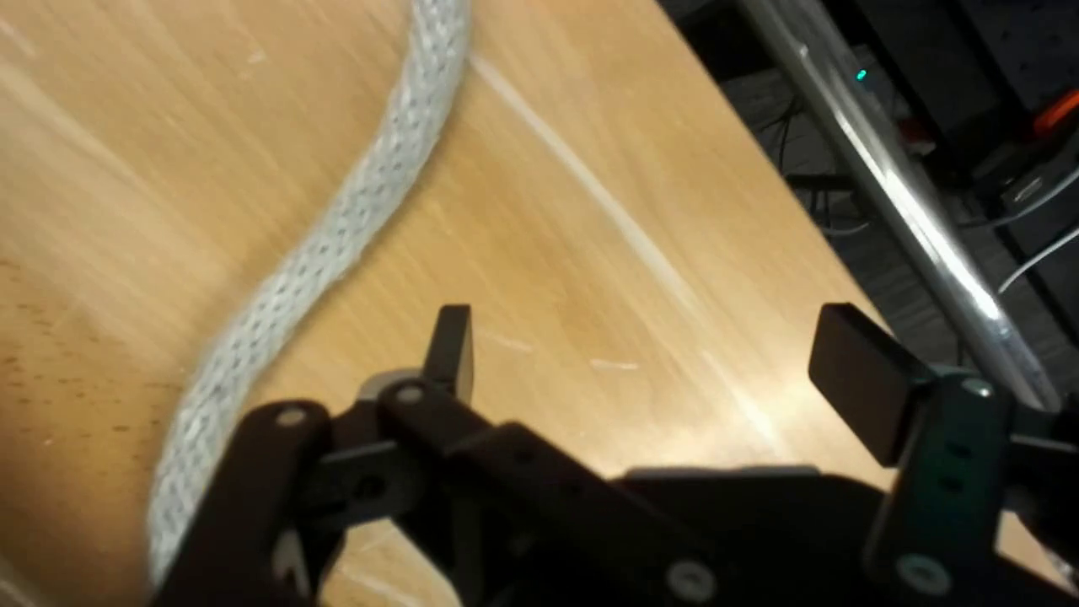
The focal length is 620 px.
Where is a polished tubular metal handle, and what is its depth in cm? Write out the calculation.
Location: (897, 185)
Endpoints: (881, 216), (931, 183)
Span in the image = √((931 - 881)² + (216 - 183)²) = 60 px
True span ≈ 2.4 cm
Depth = focal length × true span / span in the image = 620 × 2.4 / 60 = 24.8 cm
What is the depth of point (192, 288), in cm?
19.3
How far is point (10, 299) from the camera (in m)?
0.184
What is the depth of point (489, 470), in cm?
8.8
